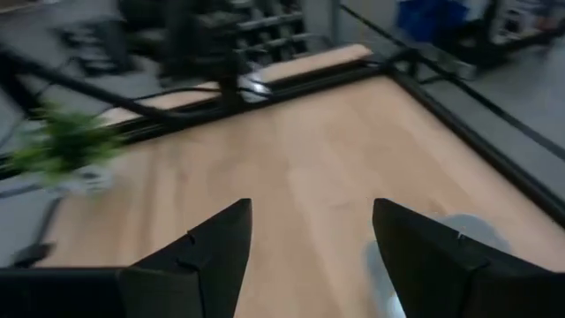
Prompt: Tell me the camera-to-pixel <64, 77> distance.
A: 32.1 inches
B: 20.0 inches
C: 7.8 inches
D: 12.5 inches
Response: B

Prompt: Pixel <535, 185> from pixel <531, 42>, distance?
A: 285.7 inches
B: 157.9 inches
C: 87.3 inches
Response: C

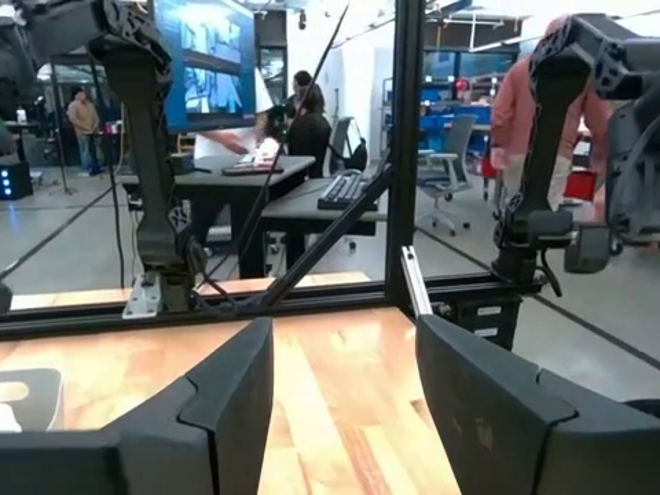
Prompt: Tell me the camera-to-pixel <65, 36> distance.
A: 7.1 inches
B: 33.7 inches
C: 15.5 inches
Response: C

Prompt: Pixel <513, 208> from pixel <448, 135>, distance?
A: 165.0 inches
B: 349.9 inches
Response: A

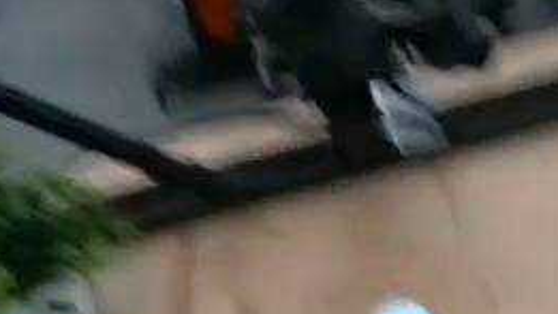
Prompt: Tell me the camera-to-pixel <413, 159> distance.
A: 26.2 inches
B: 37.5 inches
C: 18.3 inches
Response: A

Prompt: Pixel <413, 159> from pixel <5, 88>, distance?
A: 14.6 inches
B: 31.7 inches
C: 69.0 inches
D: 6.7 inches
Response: A

